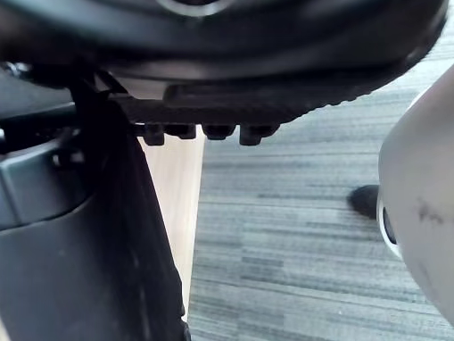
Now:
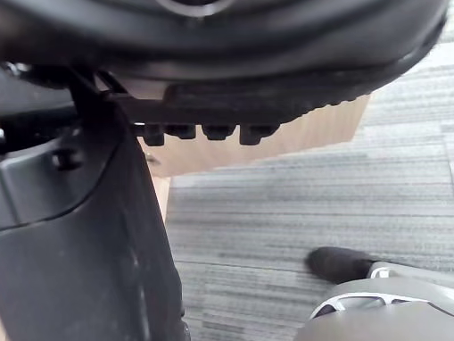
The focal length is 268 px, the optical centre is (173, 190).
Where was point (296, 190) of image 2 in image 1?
[340, 130]
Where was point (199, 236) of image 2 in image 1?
[237, 179]
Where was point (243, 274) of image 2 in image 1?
[283, 213]
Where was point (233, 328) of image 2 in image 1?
[272, 262]
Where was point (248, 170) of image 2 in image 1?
hidden
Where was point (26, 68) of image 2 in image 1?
on the gripper
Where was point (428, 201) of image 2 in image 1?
out of view
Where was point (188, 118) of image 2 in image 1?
on the gripper
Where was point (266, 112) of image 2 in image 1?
on the gripper
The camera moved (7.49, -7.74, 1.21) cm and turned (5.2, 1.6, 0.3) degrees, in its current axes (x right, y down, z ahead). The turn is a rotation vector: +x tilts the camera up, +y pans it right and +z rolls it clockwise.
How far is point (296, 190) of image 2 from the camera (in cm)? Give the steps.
Same point in image 1: (340, 130)
Lens distortion: small
Corrected for the turn = (340, 130) rotated by (-5.2, -1.6, -0.3) degrees = (327, 155)
Shift in y = 155 − 190 = -35 px
Pixels from centre = 155 − 190 = -35 px
Depth = (focal length × move down − pixels from centre × move ahead) ÷ shift = (268 × (-7.74) − (-35) × 1.21) ÷ (-35) = (-2074.32 − (-42.35)) ÷ (-35) = -2031.97 ÷ (-35) = 58.1 cm
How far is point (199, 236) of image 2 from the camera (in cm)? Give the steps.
Same point in image 1: (237, 179)
Lens distortion: small
Corrected for the turn = (237, 179) rotated by (-5.2, -1.6, -0.3) degrees = (229, 203)
Shift in y = 203 − 236 = -33 px
Pixels from centre = 203 − 190 = 13 px
Depth = (focal length × move down − pixels from centre × move ahead) ÷ shift = (268 × (-7.74) − 13 × 1.21) ÷ (-33) = (-2074.32 − 15.73) ÷ (-33) = -2090.05 ÷ (-33) = 63.3 cm
